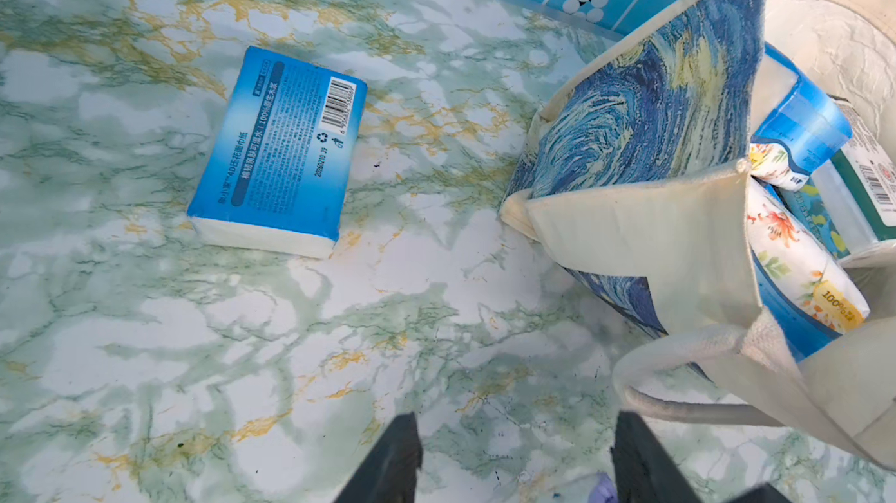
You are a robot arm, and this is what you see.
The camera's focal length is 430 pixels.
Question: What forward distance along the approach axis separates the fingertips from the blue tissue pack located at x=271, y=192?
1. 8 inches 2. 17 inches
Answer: 1

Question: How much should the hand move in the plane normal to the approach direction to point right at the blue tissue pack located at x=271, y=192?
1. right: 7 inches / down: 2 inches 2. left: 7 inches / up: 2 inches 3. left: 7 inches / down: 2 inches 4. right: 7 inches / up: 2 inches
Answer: 3

